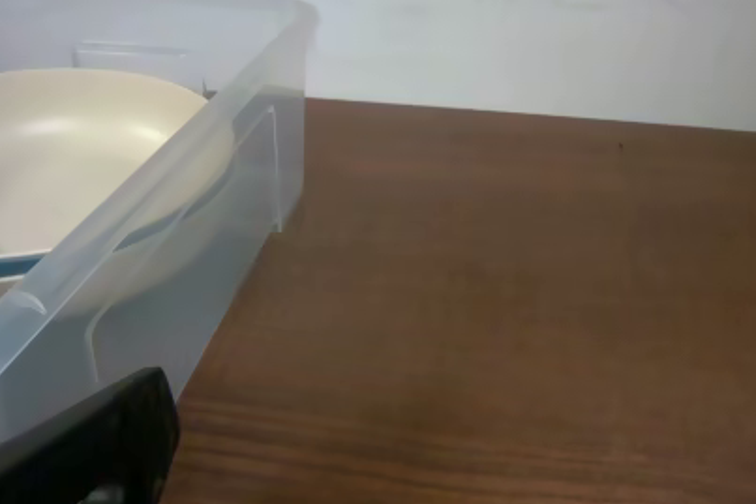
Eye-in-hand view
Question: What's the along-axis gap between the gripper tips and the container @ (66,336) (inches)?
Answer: 2.8 inches.

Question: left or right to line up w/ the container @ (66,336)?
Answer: Left.

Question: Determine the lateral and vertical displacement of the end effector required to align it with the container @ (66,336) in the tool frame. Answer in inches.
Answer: 4.7 inches left; 1.8 inches down.

